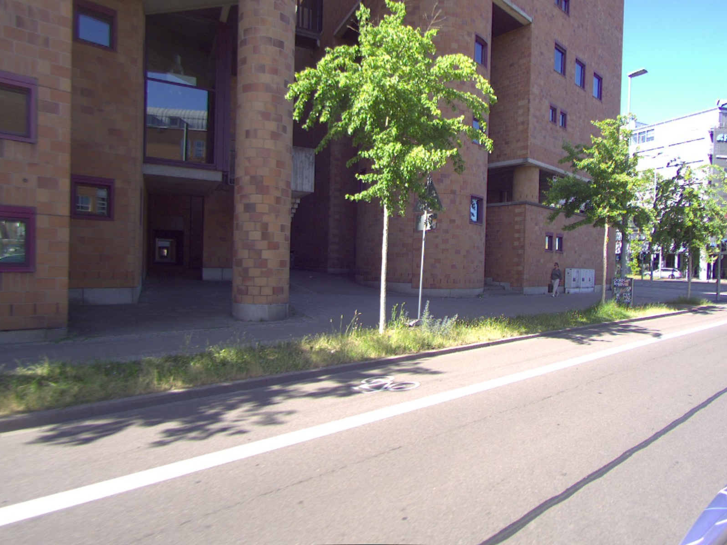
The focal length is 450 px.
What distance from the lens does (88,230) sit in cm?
1095

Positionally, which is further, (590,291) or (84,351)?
(590,291)

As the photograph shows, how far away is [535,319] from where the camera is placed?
12.5 m

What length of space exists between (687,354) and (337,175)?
62.2ft

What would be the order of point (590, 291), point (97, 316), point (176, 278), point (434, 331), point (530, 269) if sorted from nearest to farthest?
point (434, 331) < point (97, 316) < point (176, 278) < point (530, 269) < point (590, 291)

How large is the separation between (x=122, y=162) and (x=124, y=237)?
1.80 m

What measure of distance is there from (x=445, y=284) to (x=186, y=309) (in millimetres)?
10795

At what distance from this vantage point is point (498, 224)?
23.3 meters

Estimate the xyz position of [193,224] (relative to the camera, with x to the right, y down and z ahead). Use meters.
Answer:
(-9.50, -2.59, 25.38)

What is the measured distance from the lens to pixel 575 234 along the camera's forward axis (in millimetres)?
25585

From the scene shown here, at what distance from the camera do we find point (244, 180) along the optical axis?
33.3ft

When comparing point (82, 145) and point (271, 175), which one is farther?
point (82, 145)

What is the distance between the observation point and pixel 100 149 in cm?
1105

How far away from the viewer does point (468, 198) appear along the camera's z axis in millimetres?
18823

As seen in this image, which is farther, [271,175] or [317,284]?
[317,284]

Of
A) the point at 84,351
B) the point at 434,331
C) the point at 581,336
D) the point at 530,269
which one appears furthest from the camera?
the point at 530,269

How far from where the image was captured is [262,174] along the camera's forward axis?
33.1ft

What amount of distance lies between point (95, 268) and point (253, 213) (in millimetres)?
4316

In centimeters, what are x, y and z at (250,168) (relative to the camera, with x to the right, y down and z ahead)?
(-251, -223, 1010)

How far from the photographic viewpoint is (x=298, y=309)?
39.2ft

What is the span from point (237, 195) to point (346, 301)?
5.09m

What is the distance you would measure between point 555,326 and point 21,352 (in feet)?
35.9

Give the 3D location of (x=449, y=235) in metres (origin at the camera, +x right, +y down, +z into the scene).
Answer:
(3.55, -1.45, 18.51)
